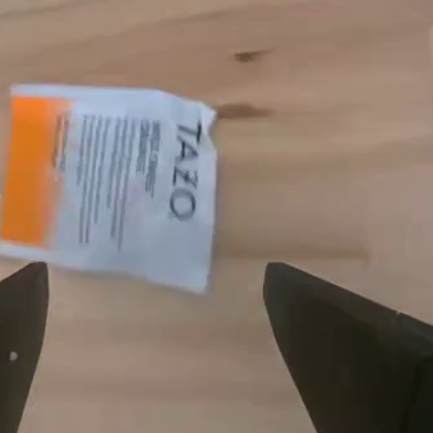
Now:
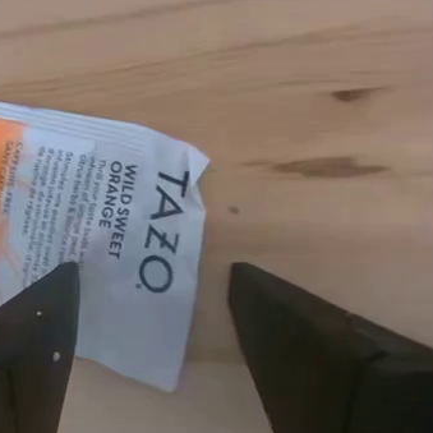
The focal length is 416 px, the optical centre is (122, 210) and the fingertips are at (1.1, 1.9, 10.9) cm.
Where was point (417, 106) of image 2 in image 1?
[294, 63]
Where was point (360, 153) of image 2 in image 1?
[263, 100]
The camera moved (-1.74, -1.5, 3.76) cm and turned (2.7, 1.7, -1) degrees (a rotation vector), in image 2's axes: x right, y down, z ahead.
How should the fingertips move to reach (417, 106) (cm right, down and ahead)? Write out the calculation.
Match in image 1: (294, 63)
Lens distortion: small
With the camera's turn undone = (294, 63) rotated by (-2.7, -1.7, 1) degrees = (280, 89)
Parallax in x = 280 − 417 = -137 px
Pixels from centre = 280 − 122 = 158 px
Depth = (focal length × move right − pixels from centre × move ahead) / parallax = (416 × (-1.74) − 158 × 3.76) / (-137) = (-723.84 − 594.08) / (-137) = -1317.92 / (-137) = 9.6 cm
Right of the camera = (x − centre x) × depth / focal length = (417 − 122) × 9.6 / 416 = 6.8 cm
Down from the camera = (y − centre y) × depth / focal length = (106 − 210) × 9.6 / 416 = -2.4 cm
From the fingertips = (right, down, depth) − fingertips = (6.8, -2.4, 9.6) − (1.1, 1.9, 10.9) = (5.7, -4.3, -1.3) cm
Would the fingertips close on that exact spot? no
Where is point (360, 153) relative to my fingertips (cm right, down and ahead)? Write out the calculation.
Match in image 1: (263, 100)
Lens distortion: small
With the camera's turn undone = (263, 100) rotated by (-2.7, -1.7, 1) degrees = (250, 124)
Parallax in x = 250 − 360 = -110 px
Pixels from centre = 250 − 122 = 128 px
Depth = (focal length × move right − pixels from centre × move ahead) / parallax = (416 × (-1.74) − 128 × 3.76) / (-110) = (-723.84 − 481.28) / (-110) = -1205.12 / (-110) = 11.0 cm
Right of the camera = (x − centre x) × depth / focal length = (360 − 122) × 11.0 / 416 = 6.3 cm
Down from the camera = (y − centre y) × depth / focal length = (153 − 210) × 11.0 / 416 = -1.5 cm
From the fingertips = (right, down, depth) − fingertips = (6.3, -1.5, 11.0) − (1.1, 1.9, 10.9) = (5.2, -3.4, 0.1) cm
Would the fingertips close on that exact spot? no
